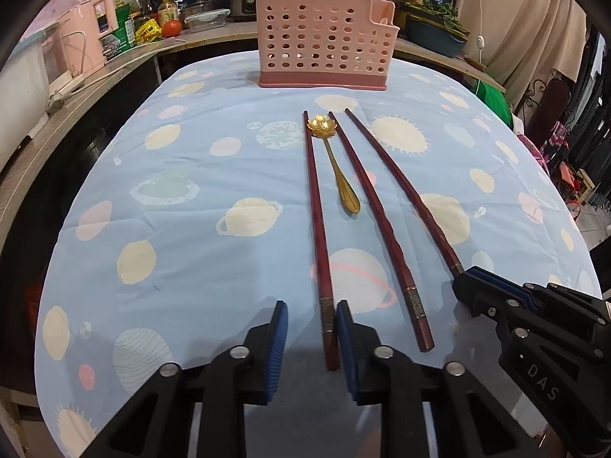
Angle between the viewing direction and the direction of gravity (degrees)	34
